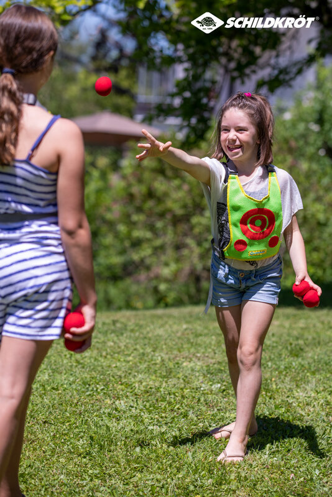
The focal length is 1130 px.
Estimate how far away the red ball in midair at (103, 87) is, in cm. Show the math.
Opposite edges: (103, 76), (103, 96)
True size ≈ 9.0 cm
Size in the image = 96 − 76 = 20 px
Depth = focal length × true size ÷ size in the image = 1130 × 9.0 ÷ 20 = 508.5 cm
